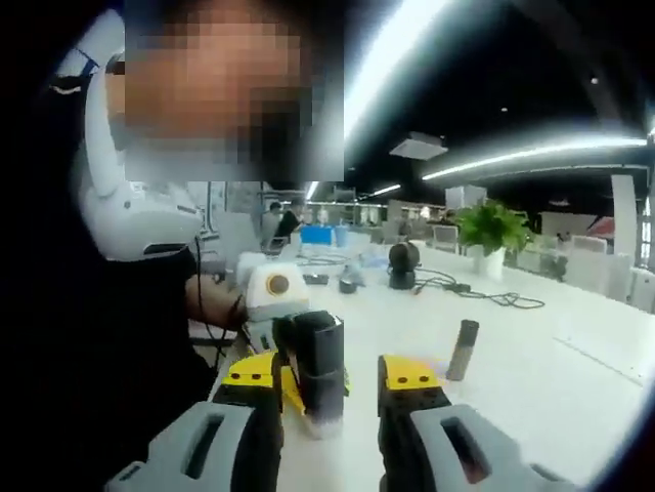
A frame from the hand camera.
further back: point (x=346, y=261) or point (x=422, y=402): point (x=346, y=261)
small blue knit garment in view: no
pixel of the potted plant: (x=491, y=231)
